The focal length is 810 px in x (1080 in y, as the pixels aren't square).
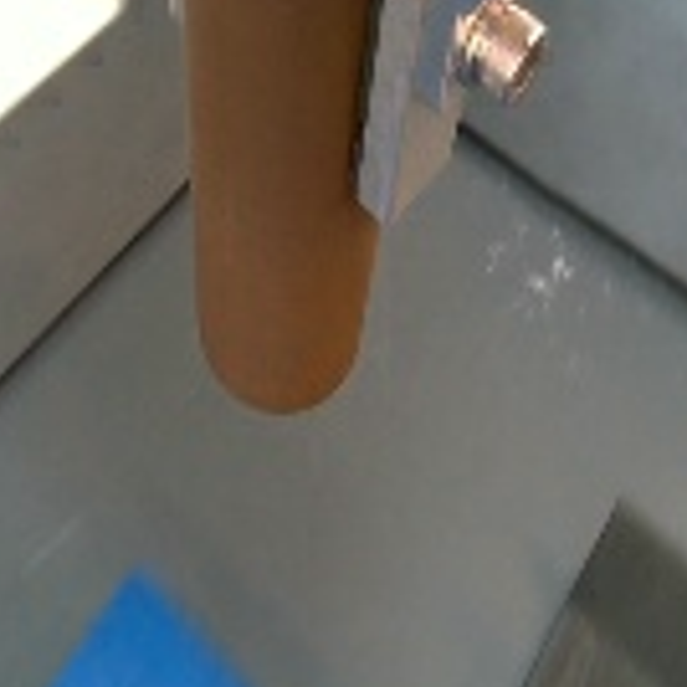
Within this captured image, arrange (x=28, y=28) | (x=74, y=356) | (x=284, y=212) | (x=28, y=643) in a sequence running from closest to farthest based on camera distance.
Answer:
1. (x=284, y=212)
2. (x=28, y=643)
3. (x=28, y=28)
4. (x=74, y=356)

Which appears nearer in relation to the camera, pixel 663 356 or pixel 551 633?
pixel 551 633

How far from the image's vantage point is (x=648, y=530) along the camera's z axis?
341 mm

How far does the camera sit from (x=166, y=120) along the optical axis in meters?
0.43

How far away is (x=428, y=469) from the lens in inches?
15.24

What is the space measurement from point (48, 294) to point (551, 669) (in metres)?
0.27

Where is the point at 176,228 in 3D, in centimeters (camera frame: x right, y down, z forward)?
(-9.2, -4.8, 43.6)

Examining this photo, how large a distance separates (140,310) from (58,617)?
0.12 meters

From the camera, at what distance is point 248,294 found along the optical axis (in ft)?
0.51

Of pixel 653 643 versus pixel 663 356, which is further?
pixel 663 356

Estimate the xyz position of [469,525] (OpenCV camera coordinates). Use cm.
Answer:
(5.5, 6.0, 37.7)

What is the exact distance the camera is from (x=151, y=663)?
29.2cm

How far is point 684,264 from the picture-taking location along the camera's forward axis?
1.419ft

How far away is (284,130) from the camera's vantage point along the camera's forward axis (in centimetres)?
12.5

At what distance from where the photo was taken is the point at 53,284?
15.64 inches

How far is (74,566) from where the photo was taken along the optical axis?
0.36 meters

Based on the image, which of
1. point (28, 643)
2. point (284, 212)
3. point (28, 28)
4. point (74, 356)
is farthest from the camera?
point (74, 356)

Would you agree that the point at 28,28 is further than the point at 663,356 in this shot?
No

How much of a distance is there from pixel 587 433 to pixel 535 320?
0.166ft

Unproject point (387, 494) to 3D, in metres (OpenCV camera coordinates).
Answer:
(0.019, 0.051, 0.380)

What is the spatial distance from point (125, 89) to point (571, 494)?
26.7 cm

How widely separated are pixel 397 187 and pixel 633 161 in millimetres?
336

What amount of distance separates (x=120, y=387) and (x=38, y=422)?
0.136ft
